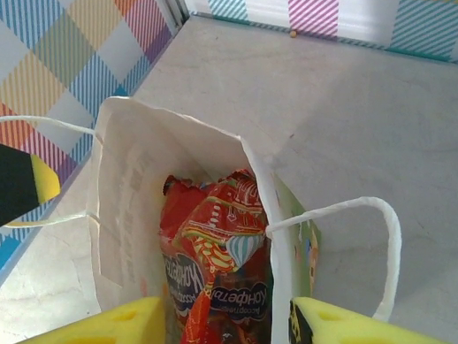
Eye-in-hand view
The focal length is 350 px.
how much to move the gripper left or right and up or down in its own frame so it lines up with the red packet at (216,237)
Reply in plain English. To line the gripper up with the red packet at (216,237) in its own frame, it should move 0.2 in left and 2.5 in down.
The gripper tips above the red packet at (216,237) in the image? No.
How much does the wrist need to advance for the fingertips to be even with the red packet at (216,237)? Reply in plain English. Along the gripper's pointing direction, the red packet at (216,237) lies ahead of the fingertips by 5.0 in.
